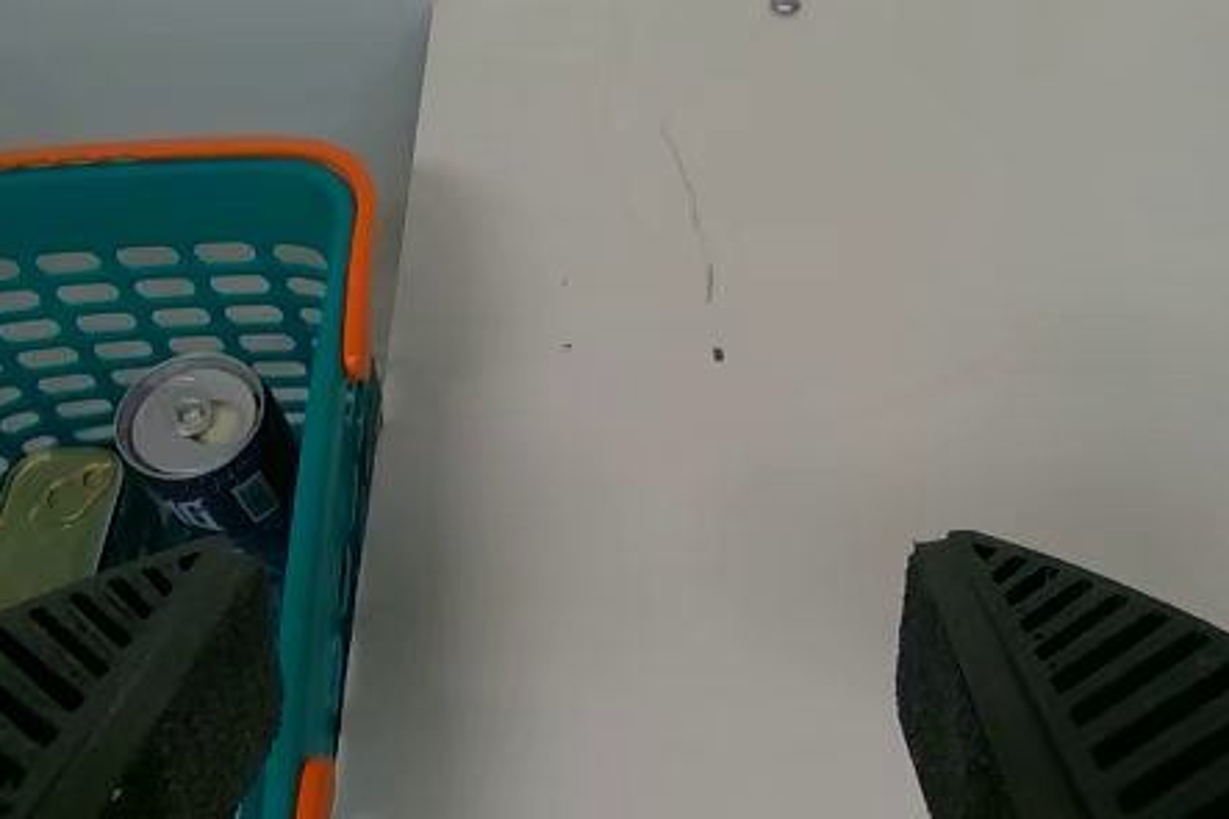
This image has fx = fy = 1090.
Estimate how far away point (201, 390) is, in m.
0.399
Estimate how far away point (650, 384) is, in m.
0.413
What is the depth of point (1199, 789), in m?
0.081
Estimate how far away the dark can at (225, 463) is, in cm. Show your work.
Real span ≈ 7.5 cm
Edge pixels: (155, 370), (276, 532)
Span in the image = sqrt((276 - 155)^2 + (532 - 370)^2) = 202 px
Depth = focal length * real span / span in the image = 1090 * 7.5 / 202 = 40.5 cm
